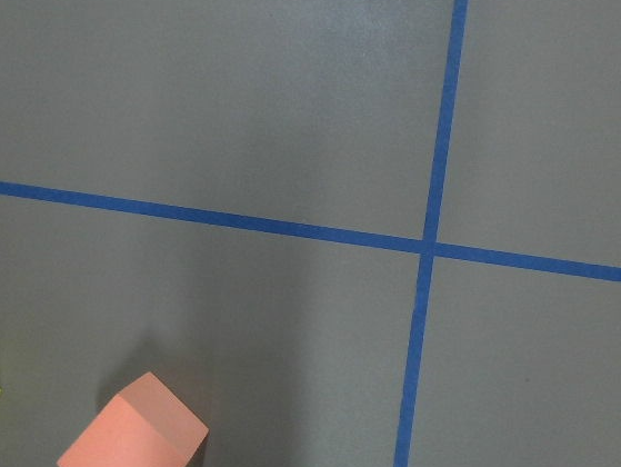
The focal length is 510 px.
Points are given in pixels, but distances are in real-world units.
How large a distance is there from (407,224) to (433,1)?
0.548ft

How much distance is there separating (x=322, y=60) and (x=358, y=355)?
220mm

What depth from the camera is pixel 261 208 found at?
1.252ft

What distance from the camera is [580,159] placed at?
1.218 feet

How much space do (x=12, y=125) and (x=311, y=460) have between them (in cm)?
34.1

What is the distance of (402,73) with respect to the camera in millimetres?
379

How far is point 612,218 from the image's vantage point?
369 mm

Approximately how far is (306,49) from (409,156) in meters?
0.112

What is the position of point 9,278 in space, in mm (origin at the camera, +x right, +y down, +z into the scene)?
(-231, 35, 389)

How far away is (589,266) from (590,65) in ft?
0.478

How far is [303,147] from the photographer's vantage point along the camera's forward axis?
1.250ft

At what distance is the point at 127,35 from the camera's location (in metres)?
0.390

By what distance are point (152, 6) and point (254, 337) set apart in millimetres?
265

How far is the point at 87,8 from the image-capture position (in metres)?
0.392

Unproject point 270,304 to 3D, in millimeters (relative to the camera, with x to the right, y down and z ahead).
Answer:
(-30, 52, 380)

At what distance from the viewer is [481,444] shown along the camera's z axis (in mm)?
371

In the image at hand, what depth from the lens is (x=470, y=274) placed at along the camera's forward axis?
374mm

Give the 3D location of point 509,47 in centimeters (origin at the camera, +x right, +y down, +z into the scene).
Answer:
(14.6, -13.7, 37.6)
